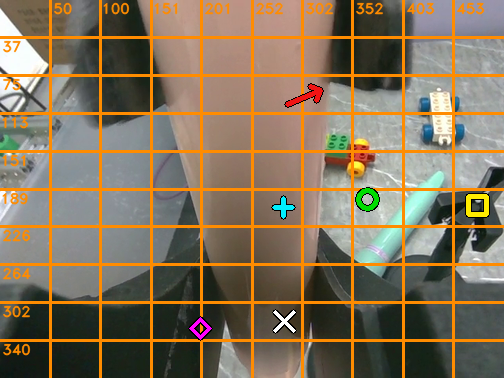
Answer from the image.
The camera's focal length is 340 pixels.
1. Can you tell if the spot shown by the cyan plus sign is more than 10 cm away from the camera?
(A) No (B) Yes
(A) No
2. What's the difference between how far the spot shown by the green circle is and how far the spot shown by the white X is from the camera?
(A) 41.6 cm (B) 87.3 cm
(A) 41.6 cm
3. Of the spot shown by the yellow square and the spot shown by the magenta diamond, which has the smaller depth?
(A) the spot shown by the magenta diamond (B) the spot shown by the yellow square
(A) the spot shown by the magenta diamond
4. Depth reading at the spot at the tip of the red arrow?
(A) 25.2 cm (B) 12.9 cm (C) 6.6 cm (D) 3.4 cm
(C) 6.6 cm
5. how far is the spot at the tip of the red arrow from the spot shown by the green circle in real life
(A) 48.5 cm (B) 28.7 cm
(A) 48.5 cm
